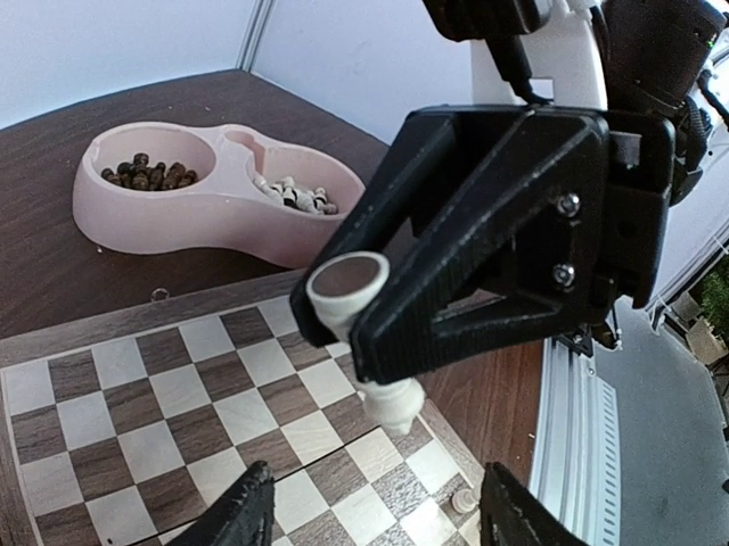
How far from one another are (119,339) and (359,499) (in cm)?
17.7

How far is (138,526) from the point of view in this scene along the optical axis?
0.456 ft

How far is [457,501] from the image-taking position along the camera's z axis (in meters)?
0.217

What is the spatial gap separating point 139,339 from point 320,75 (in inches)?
26.28

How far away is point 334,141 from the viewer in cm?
57.7

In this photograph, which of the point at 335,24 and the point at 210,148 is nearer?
the point at 210,148

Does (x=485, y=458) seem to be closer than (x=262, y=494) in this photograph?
No

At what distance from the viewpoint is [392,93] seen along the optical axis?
0.666m

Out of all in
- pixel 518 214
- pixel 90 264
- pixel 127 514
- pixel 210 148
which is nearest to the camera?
pixel 518 214

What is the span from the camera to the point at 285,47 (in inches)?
26.93

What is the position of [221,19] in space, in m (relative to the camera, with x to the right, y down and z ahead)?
(-0.292, -0.504, 0.570)

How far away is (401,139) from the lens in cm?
11.5

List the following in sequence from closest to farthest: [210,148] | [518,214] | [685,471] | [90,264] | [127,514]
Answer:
[518,214], [127,514], [90,264], [210,148], [685,471]

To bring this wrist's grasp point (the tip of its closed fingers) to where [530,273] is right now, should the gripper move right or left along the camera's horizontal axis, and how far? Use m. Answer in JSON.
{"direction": "right", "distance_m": 0.043}

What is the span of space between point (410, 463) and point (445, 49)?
0.650m

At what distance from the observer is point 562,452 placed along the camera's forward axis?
1.042 feet

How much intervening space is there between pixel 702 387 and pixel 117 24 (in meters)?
1.213

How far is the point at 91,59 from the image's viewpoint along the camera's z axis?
386 mm

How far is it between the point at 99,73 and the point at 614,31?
63.5 centimetres

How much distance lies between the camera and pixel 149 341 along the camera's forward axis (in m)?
0.213

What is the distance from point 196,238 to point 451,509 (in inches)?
11.47

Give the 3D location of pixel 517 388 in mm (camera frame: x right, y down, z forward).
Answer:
(143, 104, 358)

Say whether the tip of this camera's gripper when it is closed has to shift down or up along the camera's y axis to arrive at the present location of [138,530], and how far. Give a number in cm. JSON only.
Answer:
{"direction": "down", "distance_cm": 6.9}

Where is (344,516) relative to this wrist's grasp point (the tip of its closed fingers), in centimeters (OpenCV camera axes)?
(-1.8, 7.8, 9.6)

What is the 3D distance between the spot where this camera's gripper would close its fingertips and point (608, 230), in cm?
9.9

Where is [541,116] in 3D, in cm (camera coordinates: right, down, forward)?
(4.4, -4.5, 8.9)
